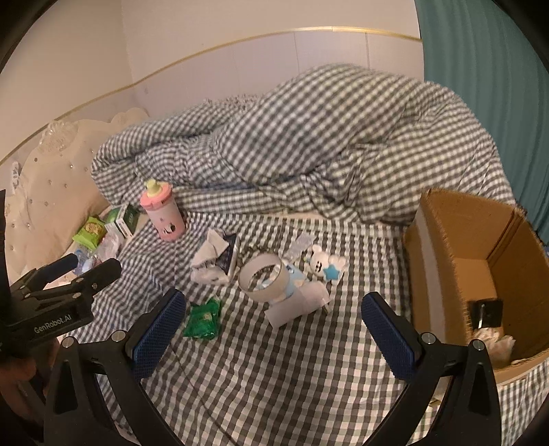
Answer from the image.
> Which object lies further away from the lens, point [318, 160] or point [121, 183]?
Point [121, 183]
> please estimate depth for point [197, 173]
Around 0.473 metres
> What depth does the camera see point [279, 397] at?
Around 0.214 metres
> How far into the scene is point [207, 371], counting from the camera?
Around 0.249 metres
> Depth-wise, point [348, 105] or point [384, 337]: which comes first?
Point [384, 337]
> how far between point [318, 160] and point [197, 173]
Around 0.283 metres
